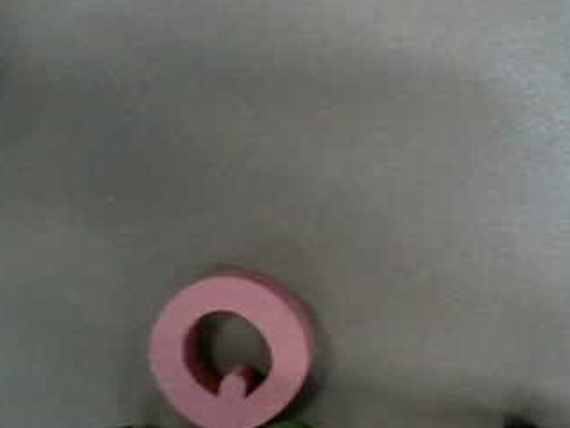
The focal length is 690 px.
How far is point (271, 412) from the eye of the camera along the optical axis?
0.469 feet

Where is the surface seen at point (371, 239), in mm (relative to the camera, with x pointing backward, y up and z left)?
(-142, -5, -18)

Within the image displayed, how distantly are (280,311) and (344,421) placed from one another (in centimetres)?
3.0

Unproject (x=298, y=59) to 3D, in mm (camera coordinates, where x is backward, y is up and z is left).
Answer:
(-140, 31, -3)

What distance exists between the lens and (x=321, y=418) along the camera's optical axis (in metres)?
0.149

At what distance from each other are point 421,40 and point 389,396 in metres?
0.075

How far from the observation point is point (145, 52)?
14.6 cm

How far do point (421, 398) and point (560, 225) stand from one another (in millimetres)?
47

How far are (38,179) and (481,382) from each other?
103mm

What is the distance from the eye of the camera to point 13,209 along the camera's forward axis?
0.155 meters

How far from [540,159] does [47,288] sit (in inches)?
4.26

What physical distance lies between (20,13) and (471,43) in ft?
0.307

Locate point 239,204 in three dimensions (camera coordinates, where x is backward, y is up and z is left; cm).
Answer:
(-14.6, 0.2, 0.9)

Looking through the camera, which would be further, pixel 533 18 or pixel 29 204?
pixel 29 204

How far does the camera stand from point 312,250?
145 millimetres

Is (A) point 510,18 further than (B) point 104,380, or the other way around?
(B) point 104,380

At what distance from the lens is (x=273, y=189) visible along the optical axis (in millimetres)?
145

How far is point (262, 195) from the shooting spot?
0.476ft

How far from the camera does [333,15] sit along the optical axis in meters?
0.138

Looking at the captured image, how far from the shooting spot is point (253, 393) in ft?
0.470
